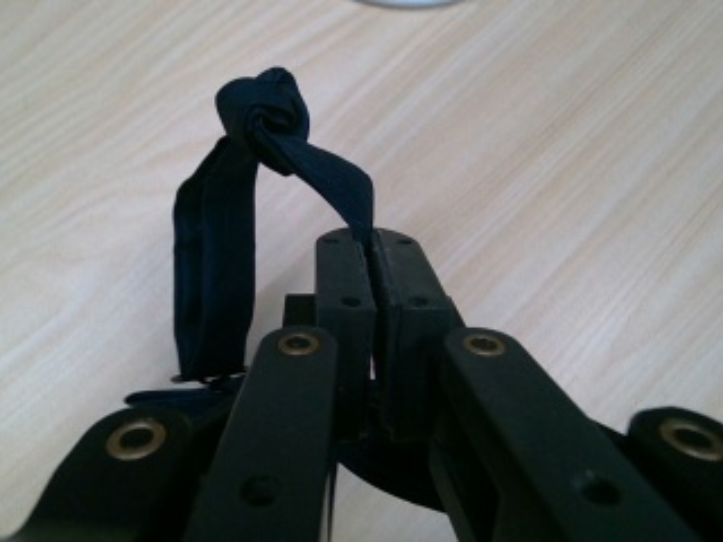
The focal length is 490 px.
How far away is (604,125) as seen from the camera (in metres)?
0.23

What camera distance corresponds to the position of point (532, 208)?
0.21 meters

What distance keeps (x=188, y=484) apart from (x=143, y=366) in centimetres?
13.2

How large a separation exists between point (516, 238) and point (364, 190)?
103 mm

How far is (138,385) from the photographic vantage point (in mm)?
175

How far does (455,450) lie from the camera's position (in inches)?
3.07

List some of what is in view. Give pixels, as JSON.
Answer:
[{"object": "dark band", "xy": [224, 226]}]

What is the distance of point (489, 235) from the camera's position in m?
0.21

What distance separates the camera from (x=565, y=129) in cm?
22.8

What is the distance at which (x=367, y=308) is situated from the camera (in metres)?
0.09

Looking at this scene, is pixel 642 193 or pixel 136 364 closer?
pixel 136 364

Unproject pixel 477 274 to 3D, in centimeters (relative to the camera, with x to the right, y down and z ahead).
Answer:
(4.7, 0.1, 20.2)

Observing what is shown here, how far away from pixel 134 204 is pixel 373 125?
0.355 ft

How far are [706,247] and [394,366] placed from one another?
0.638ft

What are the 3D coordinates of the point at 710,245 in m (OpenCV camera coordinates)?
(0.149, -0.011, 0.218)

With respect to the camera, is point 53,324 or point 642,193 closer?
point 53,324

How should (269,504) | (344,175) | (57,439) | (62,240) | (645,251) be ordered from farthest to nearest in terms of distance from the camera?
(645,251), (62,240), (57,439), (344,175), (269,504)

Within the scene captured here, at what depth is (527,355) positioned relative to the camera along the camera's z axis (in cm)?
7.6
